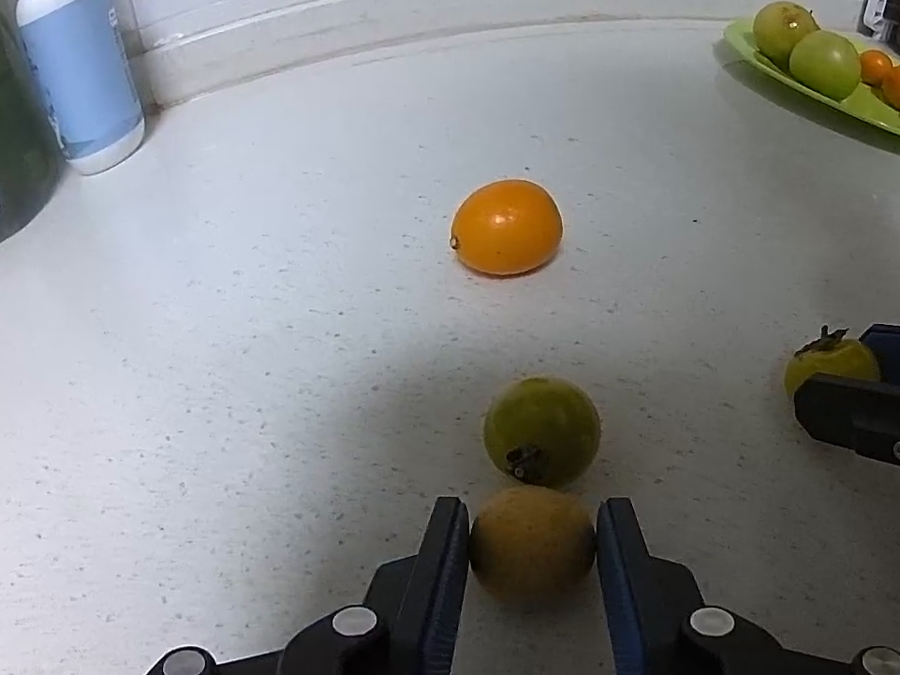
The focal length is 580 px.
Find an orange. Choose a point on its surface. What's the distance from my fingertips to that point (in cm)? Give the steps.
Where the fingertips would meet: pixel (531, 518), depth ≈ 13.1 cm
Orange: pixel (504, 228), depth ≈ 18.2 cm
Ahead = object depth − fingertip depth = 18.2 − 13.1 = 5.1 cm
Right of the fingertips ≈ -0.9 cm
Down from the fingertips ≈ -8.0 cm
Straight-line distance = √(ahead² + right² + down²) = √(5.1² + (-0.9)² + (-8.0)²) = 9.5 cm
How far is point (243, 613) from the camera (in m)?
0.12
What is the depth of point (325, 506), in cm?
14.2
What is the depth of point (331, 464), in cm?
15.1
